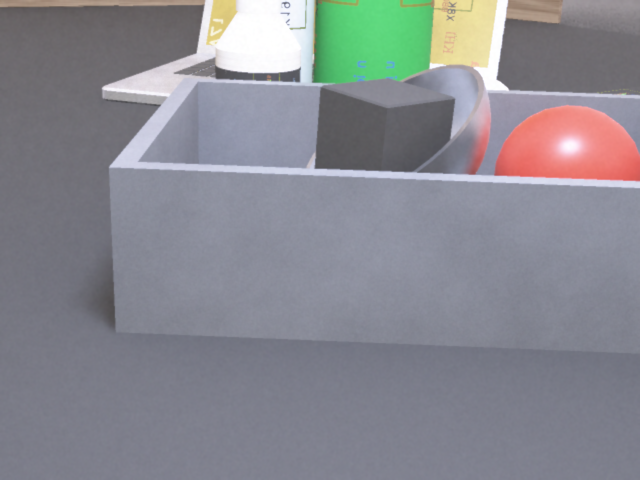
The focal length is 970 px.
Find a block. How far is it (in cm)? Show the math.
Pixel: (381, 125)
Opposite edges: (318, 122), (451, 127)
Apparent size = √((451 - 318)² + (127 - 122)²) = 133 px
Actual size ≈ 6.3 cm
Depth = focal length × actual size / apparent size = 970 × 6.3 / 133 = 45.9 cm
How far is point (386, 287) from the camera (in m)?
0.42
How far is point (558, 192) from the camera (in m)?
0.40
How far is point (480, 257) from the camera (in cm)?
41.1
